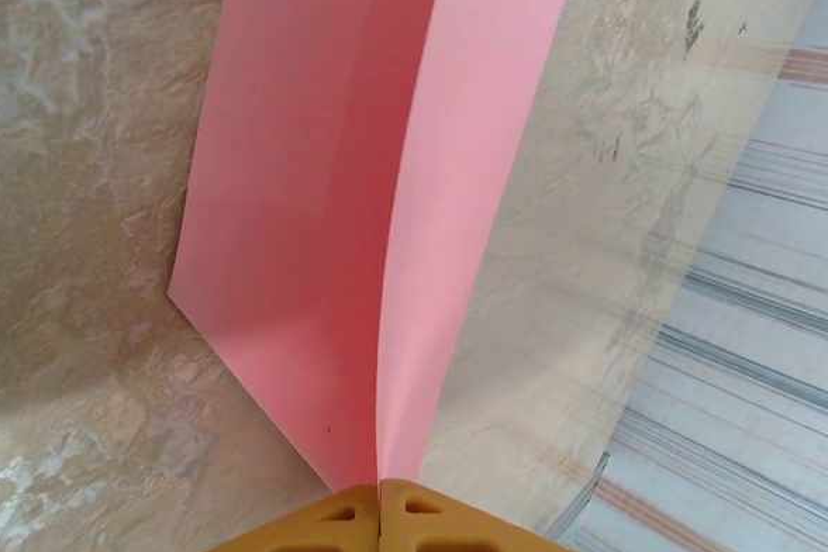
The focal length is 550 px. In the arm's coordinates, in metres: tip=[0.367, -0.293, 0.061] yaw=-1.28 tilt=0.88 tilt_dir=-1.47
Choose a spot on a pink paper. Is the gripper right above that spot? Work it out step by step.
Pink paper: at (369, 93)
Spot straight below the gripper: (322, 466)
Gap right in the image ≈ 0.017 m
Gap up in the image ≈ 0.063 m
Image right, in the arm's axes = (cos(yaw), sin(yaw)) = (cos(-1.28), sin(-1.28)) = (0.287, -0.958)
Image up, in the arm's axes = (-sin(yaw), cos(yaw)) = (0.958, 0.287)
Move = gap right × image right + gap up × image up = 0.017 × (0.287, -0.958) + 0.063 × (0.958, 0.287) = (0.065, 0.002) m
New position = tip + move = (0.367, -0.293) + (0.065, 0.002) = (0.432, -0.291) m
Distance to move = √(0.065² + 0.002²) = 0.065 m
Lined up (within 0.02 m)? 0.065 ≥ 0.02, so no
